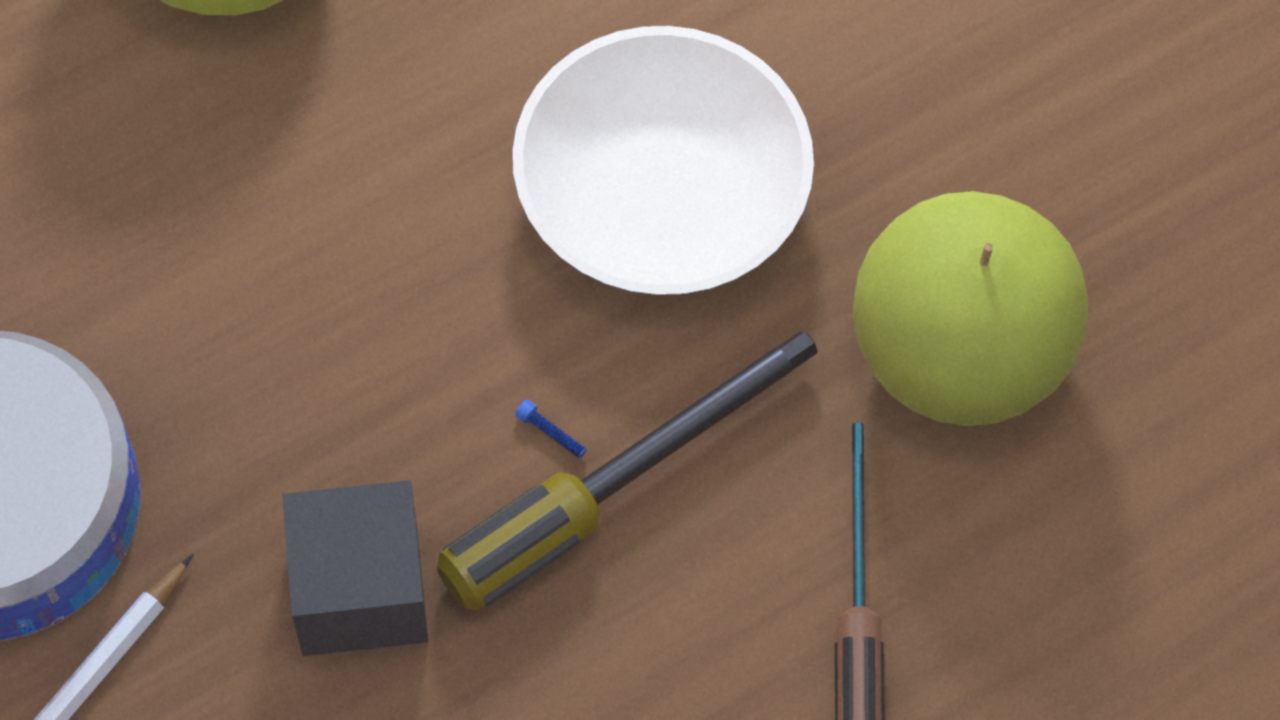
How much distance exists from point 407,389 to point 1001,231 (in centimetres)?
18.2

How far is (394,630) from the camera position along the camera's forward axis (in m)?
0.84

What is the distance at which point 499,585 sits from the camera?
0.85 m

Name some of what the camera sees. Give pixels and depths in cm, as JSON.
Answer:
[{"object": "block", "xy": [354, 568], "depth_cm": 82.7}, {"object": "bowl", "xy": [663, 160], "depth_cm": 91.6}]

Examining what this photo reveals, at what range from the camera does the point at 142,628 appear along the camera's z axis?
852mm

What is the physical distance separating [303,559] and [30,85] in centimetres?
19.6

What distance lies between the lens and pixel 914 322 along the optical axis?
841 millimetres

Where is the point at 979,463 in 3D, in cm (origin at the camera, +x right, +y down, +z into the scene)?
(10.0, 3.1, 88.3)

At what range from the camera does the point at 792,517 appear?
2.870ft

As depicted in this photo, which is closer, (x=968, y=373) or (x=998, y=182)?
(x=968, y=373)

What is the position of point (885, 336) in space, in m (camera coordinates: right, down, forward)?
(0.070, -0.007, 0.849)

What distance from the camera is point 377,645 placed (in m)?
0.85

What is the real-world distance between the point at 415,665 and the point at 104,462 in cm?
10.5

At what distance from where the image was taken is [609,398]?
2.915 feet

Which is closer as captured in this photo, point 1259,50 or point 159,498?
point 159,498

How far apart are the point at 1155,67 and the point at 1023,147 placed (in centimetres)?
5.2

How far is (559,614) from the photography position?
86.1 centimetres
